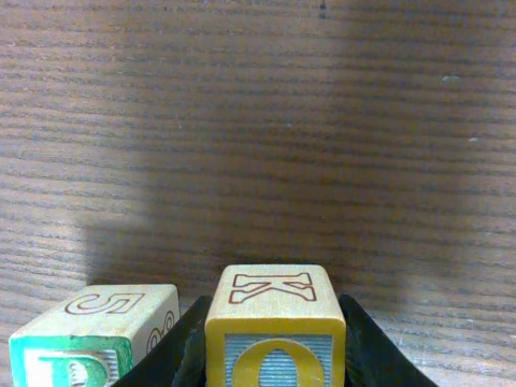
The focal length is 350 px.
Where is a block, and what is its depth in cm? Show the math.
Pixel: (274, 326)
Edge pixels: (205, 325), (345, 325)
Apparent span = 345 − 205 = 140 px
Real span ≈ 2.9 cm
Depth = focal length × real span / apparent span = 350 × 2.9 / 140 = 7.2 cm
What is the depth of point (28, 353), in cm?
7.8
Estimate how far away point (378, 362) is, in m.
0.06
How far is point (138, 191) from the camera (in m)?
0.10
